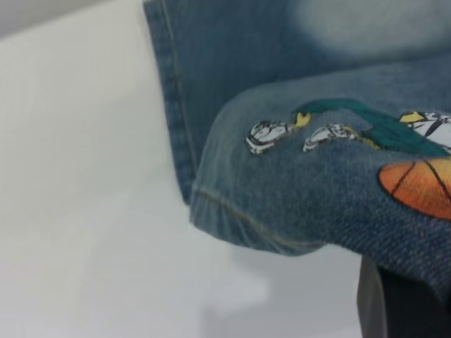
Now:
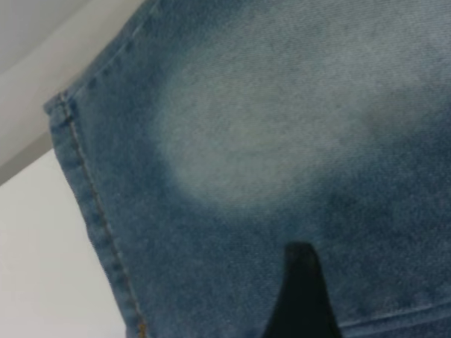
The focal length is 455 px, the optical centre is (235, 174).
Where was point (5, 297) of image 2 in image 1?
[12, 121]
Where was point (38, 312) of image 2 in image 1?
[43, 134]
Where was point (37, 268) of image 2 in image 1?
[51, 100]
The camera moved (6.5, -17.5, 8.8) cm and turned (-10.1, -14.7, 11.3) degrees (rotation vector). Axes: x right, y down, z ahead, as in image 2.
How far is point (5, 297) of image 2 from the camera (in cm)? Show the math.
Same point in image 1: (12, 121)
Lens distortion: small
Corrected for the turn = (12, 121) rotated by (10.1, 14.7, -11.3) degrees = (126, 77)
Shift in y = 77 - 297 = -220 px
Pixels from centre = 77 - 174 = -97 px
Depth = (focal length * move down - pixels from centre * move ahead) / shift = (455 * (-17.5) - (-97) * 8.8) / (-220) = (-7962.5 - (-853.6)) / (-220) = -7108.9 / (-220) = 32.3 cm
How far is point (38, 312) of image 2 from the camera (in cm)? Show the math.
Same point in image 1: (43, 134)
Lens distortion: small
Corrected for the turn = (43, 134) rotated by (10.1, 14.7, -11.3) degrees = (155, 83)
Shift in y = 83 - 312 = -229 px
Pixels from centre = 83 - 174 = -91 px
Depth = (focal length * move down - pixels from centre * move ahead) / shift = (455 * (-17.5) - (-91) * 8.8) / (-229) = (-7962.5 - (-800.8)) / (-229) = -7161.7 / (-229) = 31.3 cm
